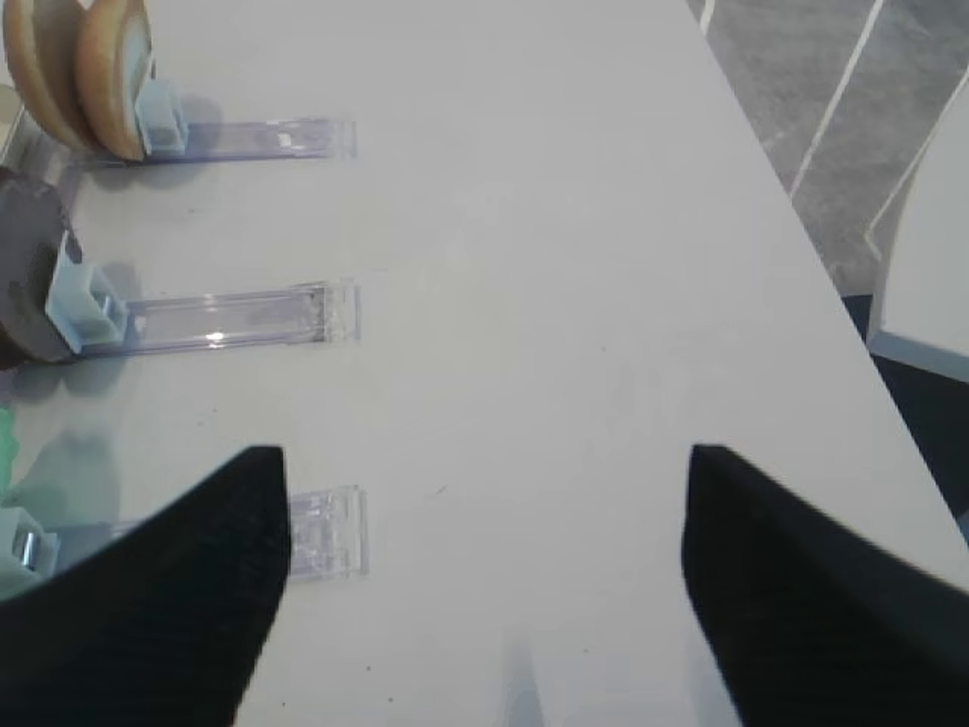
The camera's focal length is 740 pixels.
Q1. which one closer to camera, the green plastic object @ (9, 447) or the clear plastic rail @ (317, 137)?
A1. The green plastic object.

